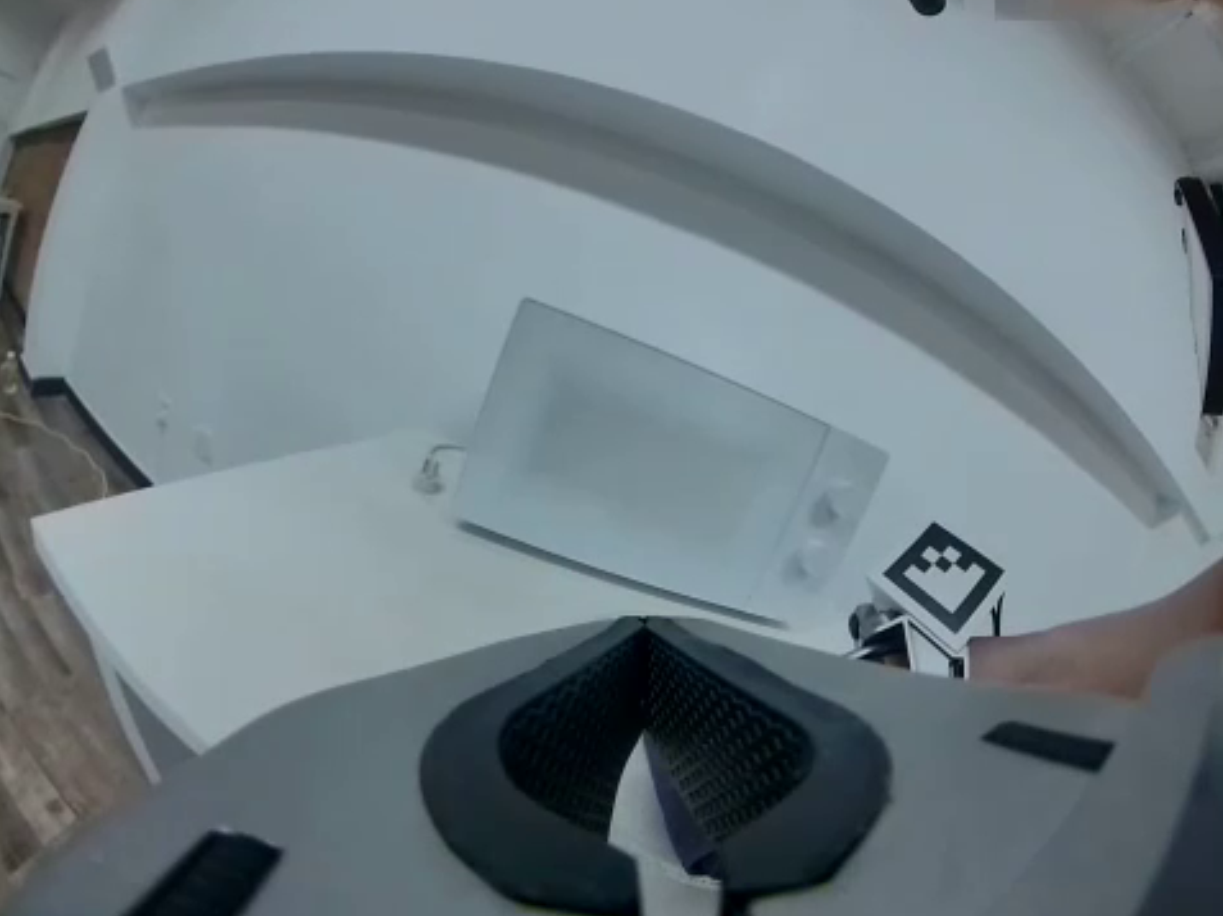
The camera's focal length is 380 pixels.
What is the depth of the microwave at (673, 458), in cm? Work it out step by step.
Actual size ≈ 25.1 cm
Edges: (623, 584), (709, 369)
Apparent size = √((709 - 623)² + (584 - 369)²) = 232 px
Depth = focal length · actual size / apparent size = 380 · 25.1 / 232 = 41.1 cm
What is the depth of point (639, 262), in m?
0.772
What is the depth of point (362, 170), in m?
0.725
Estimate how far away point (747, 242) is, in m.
0.770
